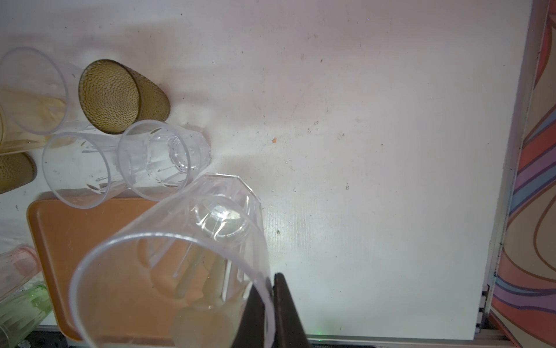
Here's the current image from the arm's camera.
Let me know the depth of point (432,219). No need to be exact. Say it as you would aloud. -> Thirty centimetres
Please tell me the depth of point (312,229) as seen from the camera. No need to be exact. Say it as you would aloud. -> Thirty-one centimetres
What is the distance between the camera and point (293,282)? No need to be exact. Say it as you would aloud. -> Thirty-three centimetres
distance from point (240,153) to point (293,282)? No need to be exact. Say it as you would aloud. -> Twenty-two centimetres
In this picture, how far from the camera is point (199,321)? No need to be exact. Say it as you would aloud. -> Eleven centimetres
